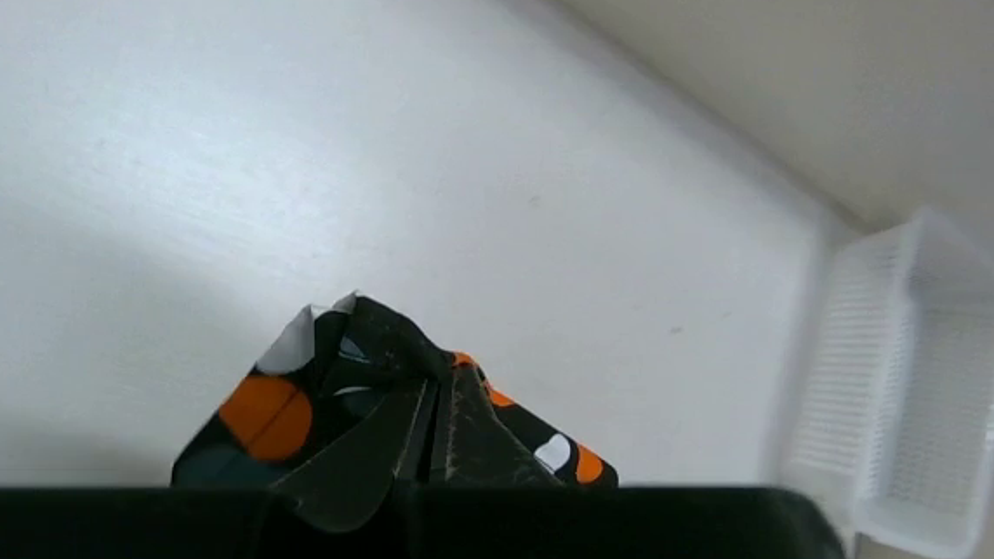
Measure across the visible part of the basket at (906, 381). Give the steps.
Physical span: about 34.1 cm
Edge pixels: (873, 539), (948, 222)
Span in pixels = sqrt((948 - 873)^2 + (539 - 222)^2) = 326 px
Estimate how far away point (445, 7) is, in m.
0.540
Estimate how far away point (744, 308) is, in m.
0.717
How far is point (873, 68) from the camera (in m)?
0.529
